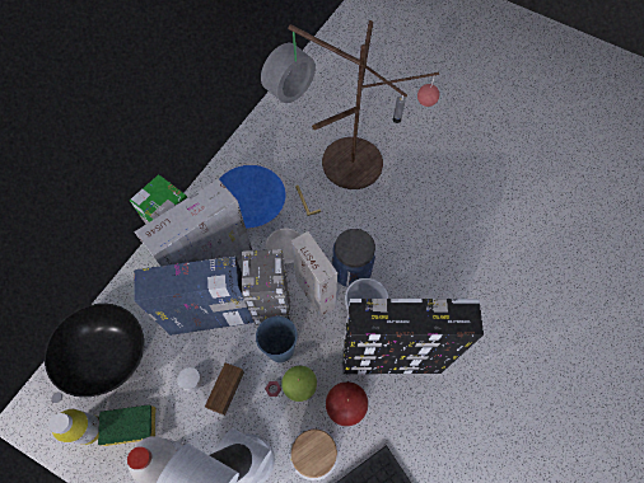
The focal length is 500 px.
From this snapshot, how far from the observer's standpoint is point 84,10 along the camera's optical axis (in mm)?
2281

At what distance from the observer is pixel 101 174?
1911 mm

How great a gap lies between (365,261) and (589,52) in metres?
0.920

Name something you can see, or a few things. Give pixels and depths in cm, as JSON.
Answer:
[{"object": "box", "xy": [192, 295], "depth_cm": 81.1}, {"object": "sponge", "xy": [126, 425], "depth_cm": 87.7}]

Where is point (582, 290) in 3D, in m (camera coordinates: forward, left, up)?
(1.014, -0.546, -0.103)

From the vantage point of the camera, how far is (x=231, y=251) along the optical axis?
99.2 centimetres

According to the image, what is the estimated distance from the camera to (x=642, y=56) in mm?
1304

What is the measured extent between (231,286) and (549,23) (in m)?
1.159

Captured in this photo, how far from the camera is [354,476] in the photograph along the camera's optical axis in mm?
850

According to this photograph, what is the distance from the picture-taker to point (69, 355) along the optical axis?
0.942 m

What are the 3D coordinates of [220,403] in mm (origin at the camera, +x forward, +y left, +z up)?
(890, 179, -288)

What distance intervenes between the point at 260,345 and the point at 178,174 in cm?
119.5

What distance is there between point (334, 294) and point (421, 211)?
0.313m

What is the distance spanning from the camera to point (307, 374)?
88.9cm

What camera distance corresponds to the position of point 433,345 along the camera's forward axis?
74.0 cm
